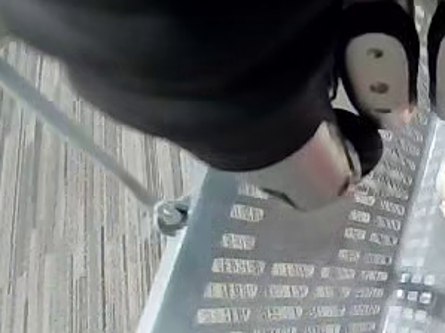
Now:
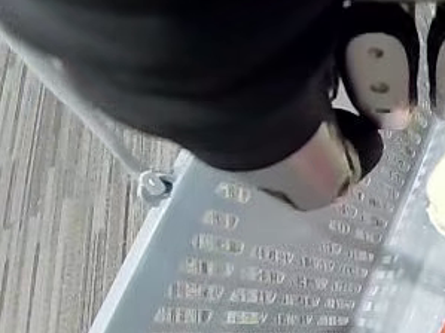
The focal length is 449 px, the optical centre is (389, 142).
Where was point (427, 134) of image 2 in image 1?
hidden
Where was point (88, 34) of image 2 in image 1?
on the gripper
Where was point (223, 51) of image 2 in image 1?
on the gripper
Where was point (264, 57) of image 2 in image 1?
on the gripper
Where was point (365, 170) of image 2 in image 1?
on the gripper
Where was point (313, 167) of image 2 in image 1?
on the gripper
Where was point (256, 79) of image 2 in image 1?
on the gripper
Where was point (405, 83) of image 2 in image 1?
on the gripper
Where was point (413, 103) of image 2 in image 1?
on the gripper
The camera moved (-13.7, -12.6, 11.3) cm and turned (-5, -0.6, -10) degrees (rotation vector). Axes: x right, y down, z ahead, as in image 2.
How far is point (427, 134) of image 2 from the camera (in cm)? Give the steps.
In image 1: hidden, so can't triangulate
Estimated depth ≈ 38.7 cm
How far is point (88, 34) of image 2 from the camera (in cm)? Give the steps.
In image 1: it moves with the camera, so can't triangulate
Estimated depth ≈ 5.5 cm
